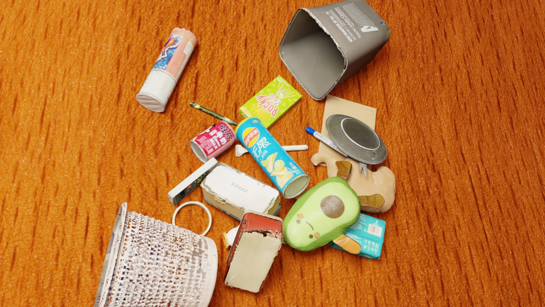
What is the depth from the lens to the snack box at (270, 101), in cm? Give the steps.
Opposite edges: (244, 117), (285, 80)
True size across the line of sight: about 14.6 cm
Size in pixels = sqrt((285 - 244)^2 + (117 - 80)^2) = 55 px
Focal length: about 390 px
Distance = focal length * true size / size in pixels = 390 * 14.6 / 55 = 103.5 cm
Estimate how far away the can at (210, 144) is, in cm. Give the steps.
Opposite edges: (195, 154), (232, 128)
True size across the line of sight: about 10.7 cm
Size in pixels = sqrt((232 - 195)^2 + (154 - 128)^2) = 45 px
Distance = focal length * true size / size in pixels = 390 * 10.7 / 45 = 92.7 cm
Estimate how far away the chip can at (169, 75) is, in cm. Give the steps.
Opposite edges: (186, 29), (146, 108)
True size across the line of sight: about 21.8 cm
Size in pixels = sqrt((186 - 146)^2 + (108 - 29)^2) = 89 px
Distance = focal length * true size / size in pixels = 390 * 21.8 / 89 = 95.5 cm
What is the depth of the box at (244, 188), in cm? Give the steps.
Opposite edges: (205, 178), (276, 215)
True size across the line of sight: about 17.6 cm
Size in pixels = sqrt((276 - 205)^2 + (215 - 178)^2) = 80 px
Distance = focal length * true size / size in pixels = 390 * 17.6 / 80 = 85.8 cm
